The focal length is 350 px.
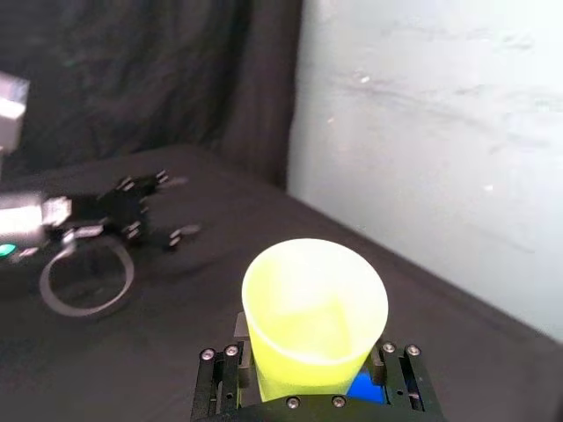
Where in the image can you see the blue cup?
(361, 387)

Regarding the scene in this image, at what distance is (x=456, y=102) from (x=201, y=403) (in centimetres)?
67.1

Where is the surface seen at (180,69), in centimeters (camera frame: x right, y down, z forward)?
(-22.7, -32.1, 75.2)

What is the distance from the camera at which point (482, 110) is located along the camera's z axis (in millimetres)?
604

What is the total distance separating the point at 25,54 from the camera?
2.012 ft

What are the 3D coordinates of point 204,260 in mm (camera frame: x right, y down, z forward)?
(-111, 61, 480)

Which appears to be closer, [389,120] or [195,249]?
[195,249]

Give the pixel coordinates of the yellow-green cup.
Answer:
[314, 317]

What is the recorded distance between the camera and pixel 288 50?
0.782 meters

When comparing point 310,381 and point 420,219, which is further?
point 420,219

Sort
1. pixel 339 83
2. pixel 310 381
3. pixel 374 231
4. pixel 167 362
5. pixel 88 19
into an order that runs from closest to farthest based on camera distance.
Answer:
pixel 310 381 → pixel 167 362 → pixel 88 19 → pixel 339 83 → pixel 374 231

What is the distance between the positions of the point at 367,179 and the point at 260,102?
32.8cm

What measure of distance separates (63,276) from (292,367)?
418 millimetres

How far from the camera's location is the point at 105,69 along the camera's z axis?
683 millimetres

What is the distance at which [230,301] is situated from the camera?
0.416m

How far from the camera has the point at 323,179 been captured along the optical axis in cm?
95.5

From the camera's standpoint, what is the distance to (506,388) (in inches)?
13.17

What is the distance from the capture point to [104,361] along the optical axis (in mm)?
337

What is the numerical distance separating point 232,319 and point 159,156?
0.525 meters
